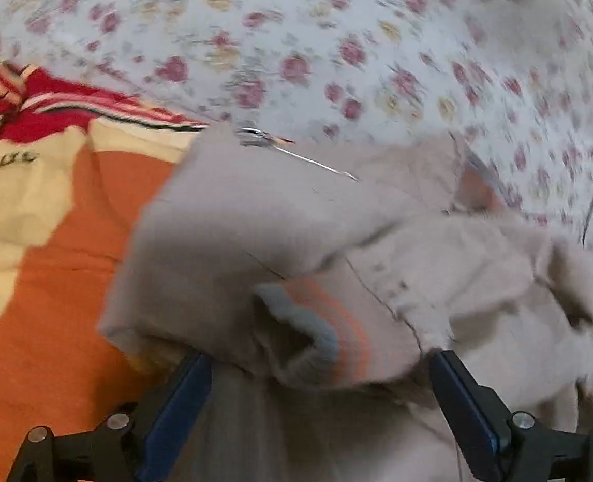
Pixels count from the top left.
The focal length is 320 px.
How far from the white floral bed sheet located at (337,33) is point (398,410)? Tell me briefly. Roughly 31.0 centimetres.
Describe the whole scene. A crumpled greyish-beige garment lies in the middle, with an opening edged in grey and orange stripes facing the camera. Behind it is a white fabric with a small floral print, and to the left is a bold orange, yellow and red cloth. Two dark gripper fingers reach in from the bottom of the view.
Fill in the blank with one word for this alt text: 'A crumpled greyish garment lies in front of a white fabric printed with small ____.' Flowers
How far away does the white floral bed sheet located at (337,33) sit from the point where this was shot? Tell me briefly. Roughly 25.9 centimetres.
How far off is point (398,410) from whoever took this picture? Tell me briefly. Somewhere near 13.2 centimetres.
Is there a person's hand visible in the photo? No, there isn't one.
